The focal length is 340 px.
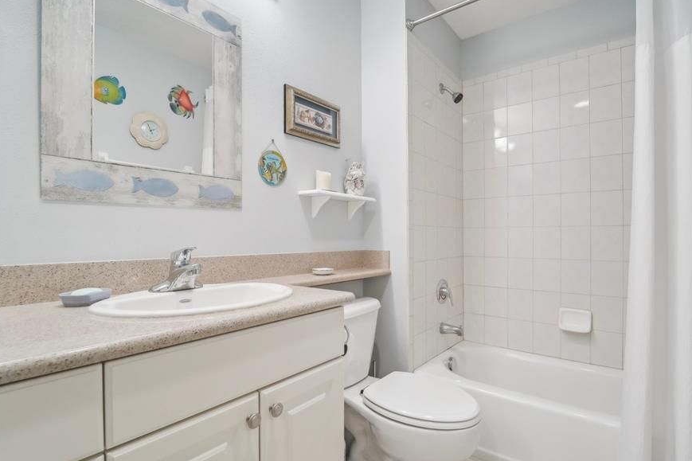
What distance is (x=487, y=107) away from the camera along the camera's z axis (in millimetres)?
2278

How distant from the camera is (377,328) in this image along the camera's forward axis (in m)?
1.90

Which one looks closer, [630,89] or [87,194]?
[87,194]

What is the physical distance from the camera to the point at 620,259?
5.95 feet

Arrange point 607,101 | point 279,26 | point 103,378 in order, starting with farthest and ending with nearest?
point 607,101, point 279,26, point 103,378

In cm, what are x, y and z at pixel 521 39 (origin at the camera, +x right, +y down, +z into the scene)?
(115, -125, 216)

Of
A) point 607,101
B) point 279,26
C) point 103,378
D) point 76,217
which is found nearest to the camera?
point 103,378

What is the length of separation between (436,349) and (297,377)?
1.30 m

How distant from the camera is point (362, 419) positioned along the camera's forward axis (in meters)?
1.49

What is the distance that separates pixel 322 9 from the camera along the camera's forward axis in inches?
70.3

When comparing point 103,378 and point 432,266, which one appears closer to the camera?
point 103,378

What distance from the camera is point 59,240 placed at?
1.01 m

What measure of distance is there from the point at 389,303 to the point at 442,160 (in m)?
0.97

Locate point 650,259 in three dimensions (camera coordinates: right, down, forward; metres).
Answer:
(0.90, 0.09, 0.95)

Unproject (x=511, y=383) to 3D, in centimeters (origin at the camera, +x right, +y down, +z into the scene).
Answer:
(103, 95, 206)

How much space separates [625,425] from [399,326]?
997 mm

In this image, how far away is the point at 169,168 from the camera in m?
1.22

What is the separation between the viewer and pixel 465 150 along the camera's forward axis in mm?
2374

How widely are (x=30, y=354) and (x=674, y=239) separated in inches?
59.3

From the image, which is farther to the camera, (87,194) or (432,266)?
(432,266)

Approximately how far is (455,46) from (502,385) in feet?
7.51

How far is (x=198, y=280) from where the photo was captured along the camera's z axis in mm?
1247

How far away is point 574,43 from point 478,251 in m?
1.39
